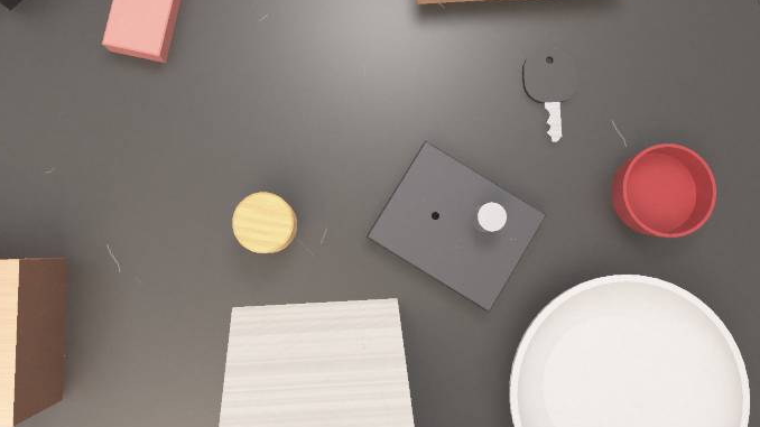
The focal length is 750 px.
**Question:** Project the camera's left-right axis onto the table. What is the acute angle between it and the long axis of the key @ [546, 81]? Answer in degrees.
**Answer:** 88°

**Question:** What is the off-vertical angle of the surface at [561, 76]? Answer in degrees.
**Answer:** 90°

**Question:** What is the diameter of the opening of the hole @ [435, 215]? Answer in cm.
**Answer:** 0.4 centimeters

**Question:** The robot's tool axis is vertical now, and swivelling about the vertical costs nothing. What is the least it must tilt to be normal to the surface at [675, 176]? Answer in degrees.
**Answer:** 0°

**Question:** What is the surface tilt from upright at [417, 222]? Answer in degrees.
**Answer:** 90°

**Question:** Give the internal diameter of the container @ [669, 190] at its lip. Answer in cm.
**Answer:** 4.3 centimeters

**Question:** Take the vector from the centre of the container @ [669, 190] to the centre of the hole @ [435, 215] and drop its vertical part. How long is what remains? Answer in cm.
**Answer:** 11.6 centimeters

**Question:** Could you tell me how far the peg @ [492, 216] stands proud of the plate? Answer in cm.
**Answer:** 1.7 centimeters

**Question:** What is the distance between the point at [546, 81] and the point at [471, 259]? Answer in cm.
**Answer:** 10.2 centimeters

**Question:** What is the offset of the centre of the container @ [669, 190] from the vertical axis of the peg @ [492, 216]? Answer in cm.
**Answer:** 9.1 centimeters

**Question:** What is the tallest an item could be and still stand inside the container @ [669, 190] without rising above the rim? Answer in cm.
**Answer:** 1.5 centimeters

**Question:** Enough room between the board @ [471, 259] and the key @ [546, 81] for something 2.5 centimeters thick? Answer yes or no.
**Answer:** yes

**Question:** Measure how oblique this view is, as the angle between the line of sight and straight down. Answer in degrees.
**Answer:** 4°

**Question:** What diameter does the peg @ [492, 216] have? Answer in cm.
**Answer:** 1.4 centimeters

